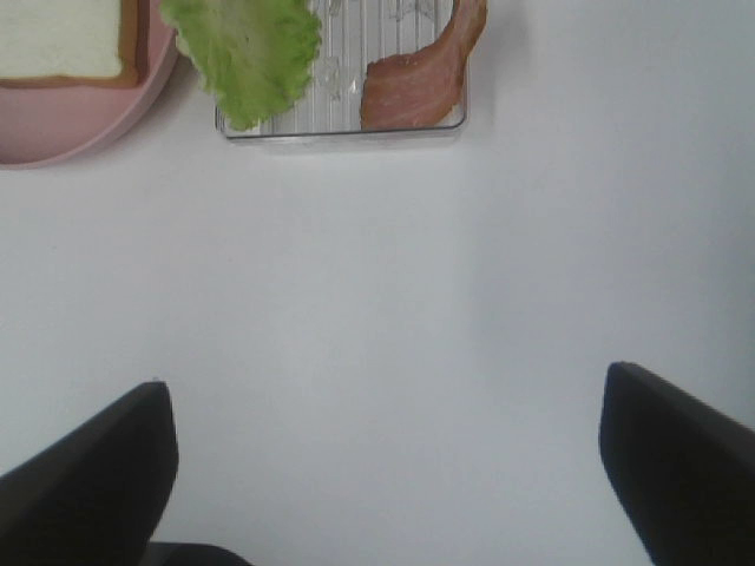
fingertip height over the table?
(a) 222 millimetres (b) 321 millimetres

a

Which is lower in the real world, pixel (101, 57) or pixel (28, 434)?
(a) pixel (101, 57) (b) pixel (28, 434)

b

